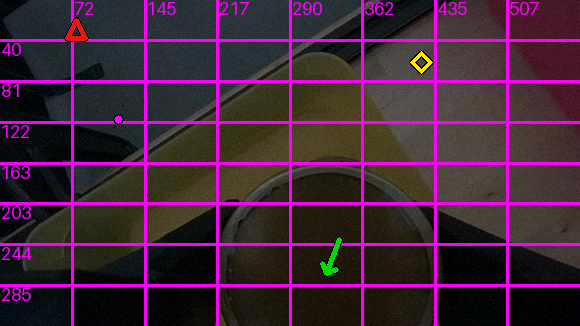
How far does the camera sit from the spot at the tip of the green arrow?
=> I'd say 7.1 cm.
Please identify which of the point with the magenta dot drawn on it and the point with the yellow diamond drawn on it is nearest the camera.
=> Going with the point with the yellow diamond drawn on it.
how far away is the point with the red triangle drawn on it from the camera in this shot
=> Around 111.6 cm.
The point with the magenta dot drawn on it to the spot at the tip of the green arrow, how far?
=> ~122.4 cm
